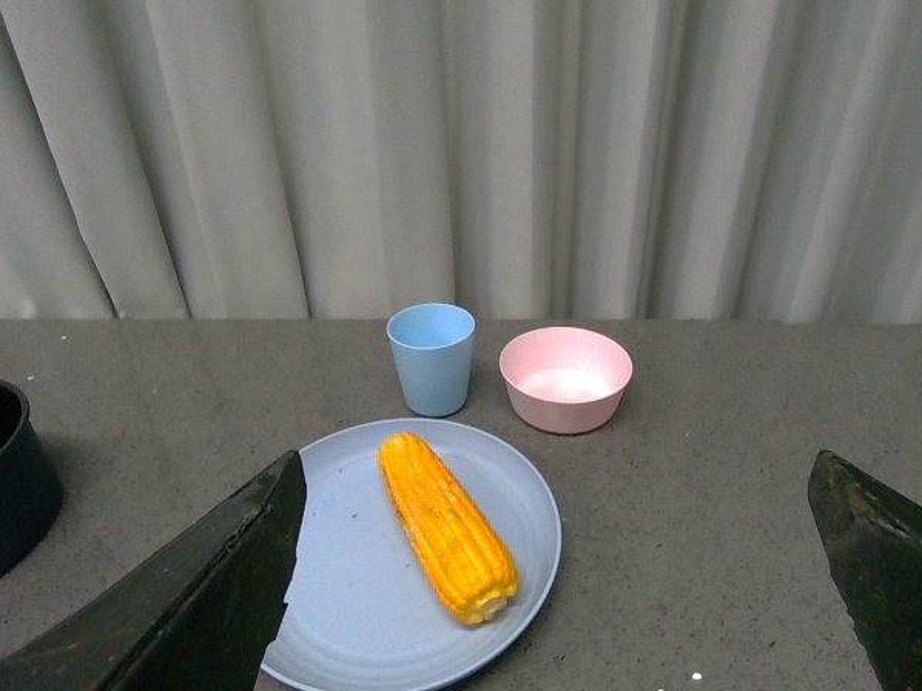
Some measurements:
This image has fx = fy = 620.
Question: Can you tell me how I should move the hand, sideways, vertically and forward or back, to get to the corn?
Answer: Left 3.9 cm, then down 23.2 cm, then forward 19.7 cm.

